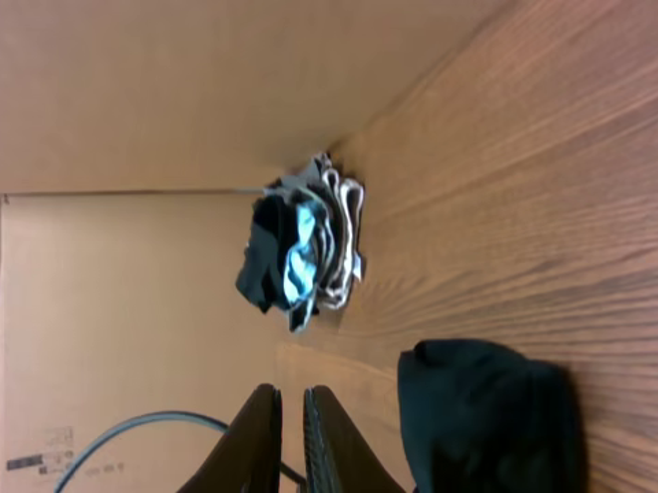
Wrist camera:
Of the shirt at (487, 410) and the cardboard wall at (103, 274), the one with the larger depth is the cardboard wall.
When the spot at pixel (320, 259) and the spot at pixel (85, 182) are compared by distance to the camera, the closer is the spot at pixel (320, 259).
The distance between the lens and the spot at pixel (592, 107) is 35 cm.
In camera coordinates, the spot at pixel (536, 185) has a depth of 39 cm.
Seen from the camera, the spot at pixel (143, 247) lies at a depth of 100 cm.
The spot at pixel (136, 240) sits 99 cm from the camera.
